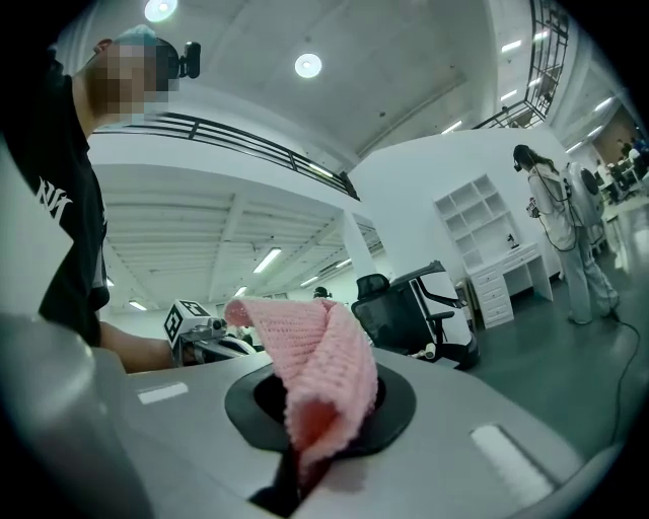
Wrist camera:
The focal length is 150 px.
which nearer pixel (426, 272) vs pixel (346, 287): Pixel (426, 272)
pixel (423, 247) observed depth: 7.9 feet
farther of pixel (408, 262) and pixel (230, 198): Pixel (408, 262)
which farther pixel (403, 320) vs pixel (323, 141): Pixel (323, 141)
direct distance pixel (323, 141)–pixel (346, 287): 15.5 feet
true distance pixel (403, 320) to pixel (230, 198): 7.8 feet
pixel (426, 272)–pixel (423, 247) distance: 4.6 feet
